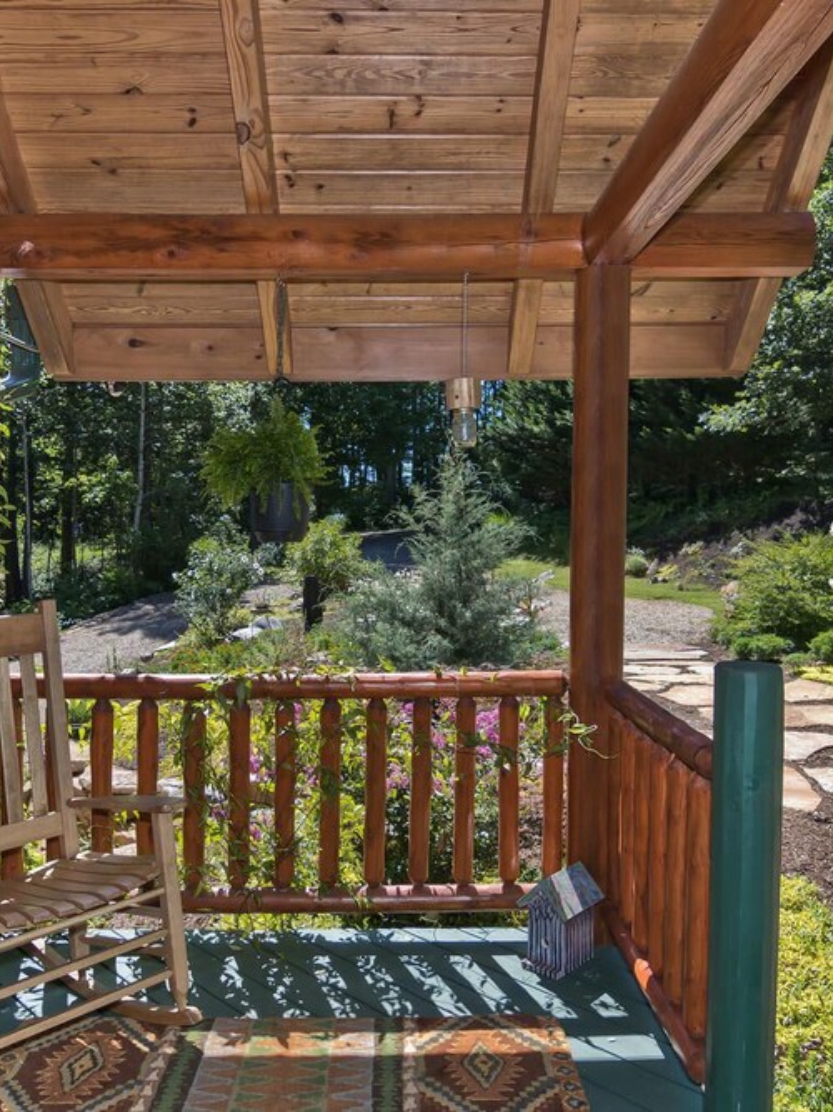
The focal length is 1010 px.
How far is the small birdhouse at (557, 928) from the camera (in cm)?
286.1
